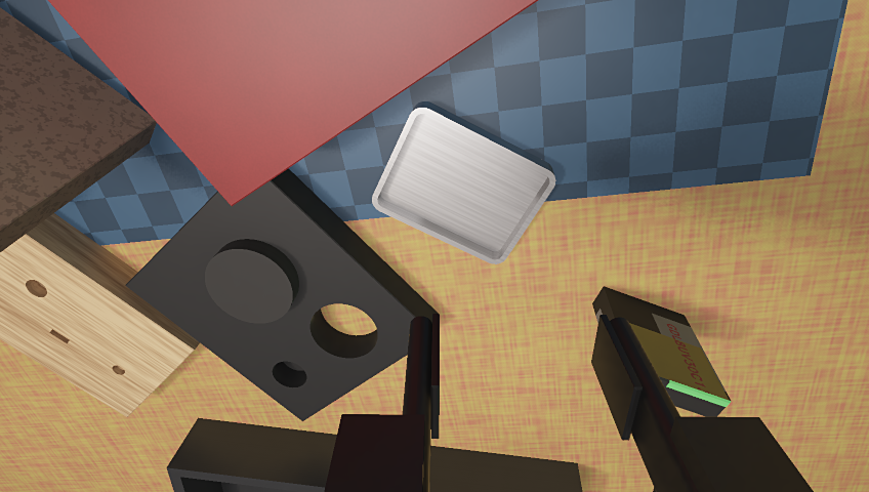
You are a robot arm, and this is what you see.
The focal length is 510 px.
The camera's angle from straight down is 30°.
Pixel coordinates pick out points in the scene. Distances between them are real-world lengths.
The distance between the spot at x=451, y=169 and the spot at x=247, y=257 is 4.5 inches.
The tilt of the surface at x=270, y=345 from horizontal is 0°.
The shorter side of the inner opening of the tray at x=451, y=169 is 2.1 inches.
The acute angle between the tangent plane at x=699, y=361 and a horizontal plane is 90°.
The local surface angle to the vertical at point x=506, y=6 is 90°.
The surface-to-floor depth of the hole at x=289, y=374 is 0.6 inches.
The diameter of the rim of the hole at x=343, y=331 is 1.6 inches.
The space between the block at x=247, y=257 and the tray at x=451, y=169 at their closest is 1.0 inches.
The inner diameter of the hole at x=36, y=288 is 0.5 inches.
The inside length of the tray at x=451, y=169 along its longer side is 2.8 inches.
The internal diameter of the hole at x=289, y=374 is 0.9 inches.
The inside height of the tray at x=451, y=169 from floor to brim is 0.3 inches.
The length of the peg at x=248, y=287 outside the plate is 0.4 inches.
